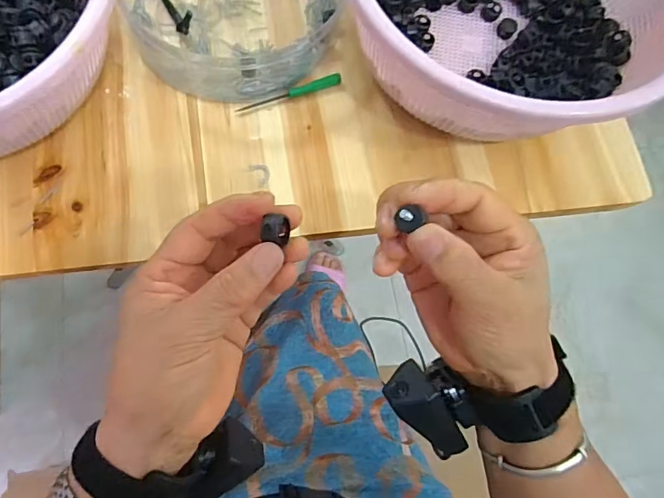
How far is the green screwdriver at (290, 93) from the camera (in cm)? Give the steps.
Edges: (235, 111), (342, 78)
Physical span parallel to the image plane ≈ 10.0 cm
Apparent span = sqrt((342 - 235)^2 + (111 - 78)^2) = 112 px
Focal length ≈ 470 px
Distance = focal length * physical span / apparent span = 470 * 10.0 / 112 = 42.0 cm
